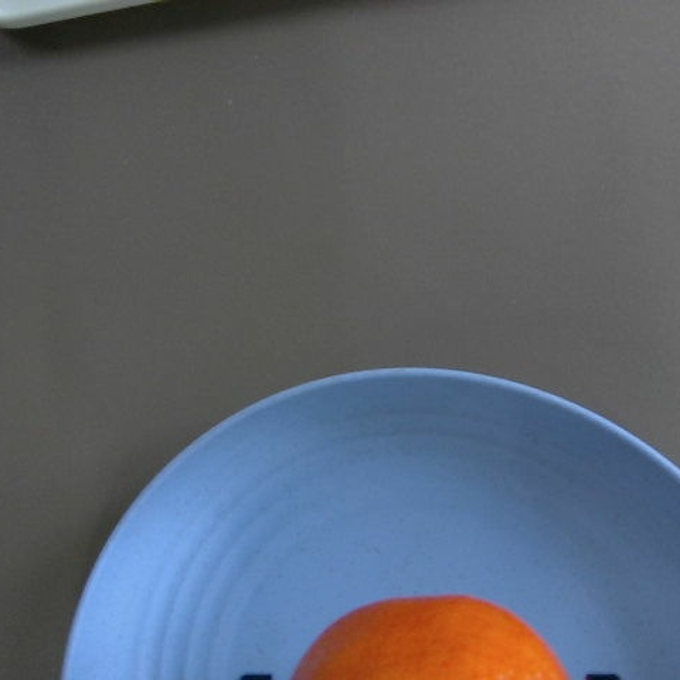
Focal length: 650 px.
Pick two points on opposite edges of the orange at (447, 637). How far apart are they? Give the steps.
Real span ≈ 6.3 cm
Edge pixels: (319, 637), (541, 637)
Apparent span = 541 - 319 = 222 px
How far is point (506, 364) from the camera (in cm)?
22.1
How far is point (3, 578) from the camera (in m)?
0.246
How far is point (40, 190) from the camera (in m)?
0.253
